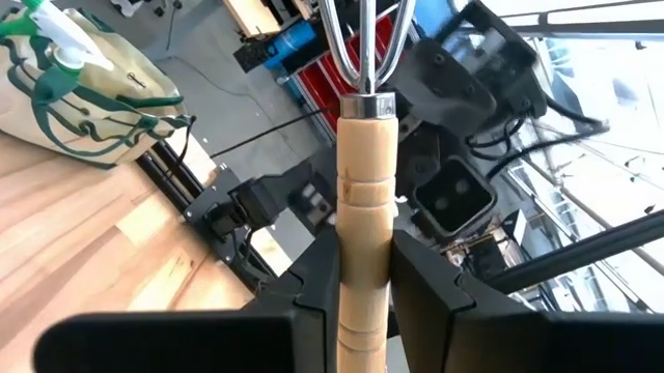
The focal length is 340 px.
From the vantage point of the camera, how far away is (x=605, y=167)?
12.119ft

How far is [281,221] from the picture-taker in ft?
9.16

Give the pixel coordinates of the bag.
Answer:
(82, 93)

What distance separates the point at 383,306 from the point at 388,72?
0.228 feet

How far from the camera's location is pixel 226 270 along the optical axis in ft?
2.09

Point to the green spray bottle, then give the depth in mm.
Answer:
(52, 30), 340 mm

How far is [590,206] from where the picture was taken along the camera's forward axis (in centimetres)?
400.5

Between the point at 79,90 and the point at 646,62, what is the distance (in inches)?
152.04

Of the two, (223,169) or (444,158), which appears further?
(223,169)

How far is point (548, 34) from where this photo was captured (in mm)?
2317

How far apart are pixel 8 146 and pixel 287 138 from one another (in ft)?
11.41

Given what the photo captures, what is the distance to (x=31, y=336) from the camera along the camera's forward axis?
337 millimetres

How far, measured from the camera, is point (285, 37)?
3994 mm

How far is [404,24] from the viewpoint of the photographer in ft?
0.29

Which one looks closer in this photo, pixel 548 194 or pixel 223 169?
pixel 223 169

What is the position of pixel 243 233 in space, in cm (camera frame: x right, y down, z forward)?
(-18.3, 8.8, 67.1)

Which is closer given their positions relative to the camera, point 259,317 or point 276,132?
point 259,317

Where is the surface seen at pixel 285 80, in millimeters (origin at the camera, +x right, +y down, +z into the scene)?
(-648, -1446, 4434)

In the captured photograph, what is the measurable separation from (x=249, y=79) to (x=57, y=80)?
341.3 cm

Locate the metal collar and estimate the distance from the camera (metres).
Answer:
[365, 104], 0.089 metres
